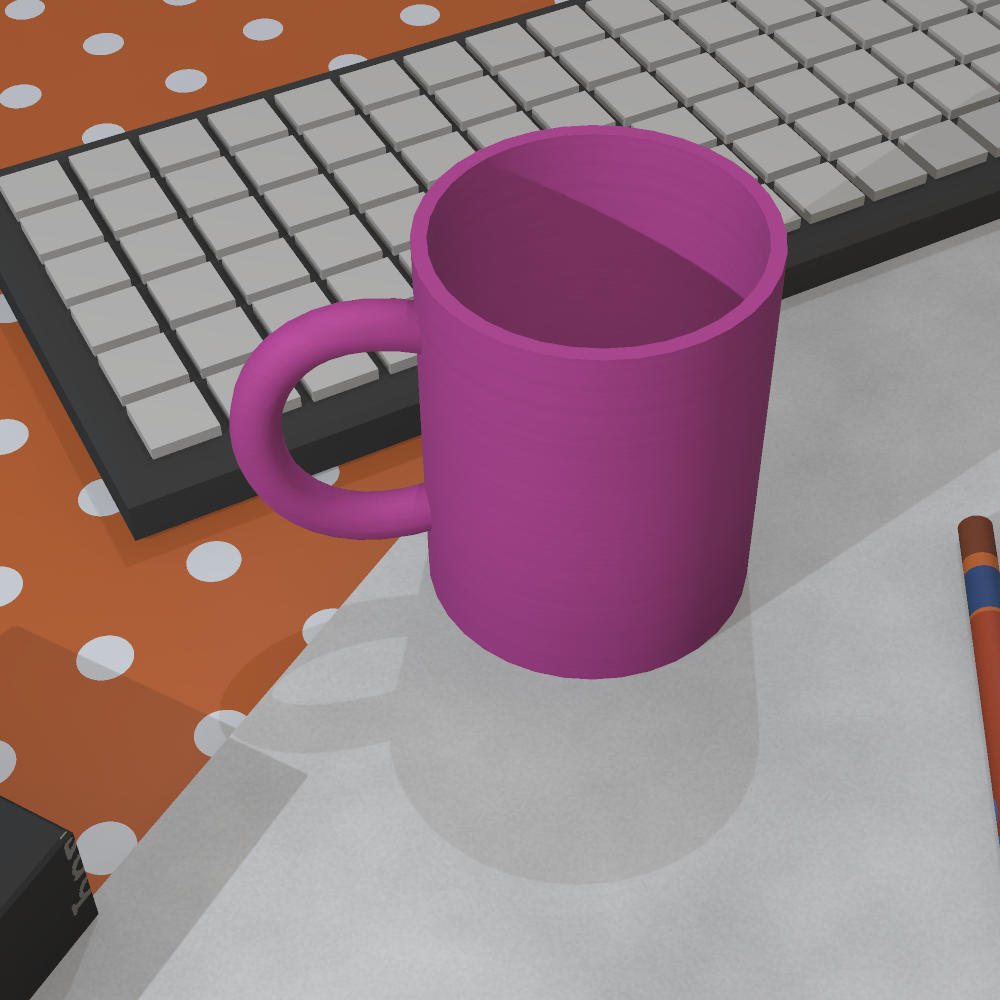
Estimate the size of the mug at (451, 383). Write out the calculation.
True span: about 9.7 cm
Opposite edges: (248, 358), (765, 423)
Apparent span = sqrt((765 - 248)^2 + (423 - 358)^2) = 521 px
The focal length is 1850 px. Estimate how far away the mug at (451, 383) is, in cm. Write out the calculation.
Distance from the camera = focal length * true span / apparent span = 1850 * 9.7 / 521 = 34.4 cm
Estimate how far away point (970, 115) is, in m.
0.481
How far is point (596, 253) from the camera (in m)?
0.376
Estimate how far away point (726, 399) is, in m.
0.328
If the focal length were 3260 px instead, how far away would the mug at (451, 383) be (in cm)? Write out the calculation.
Distance from the camera = focal length * true span / apparent span = 3260 * 9.7 / 521 = 60.7 cm
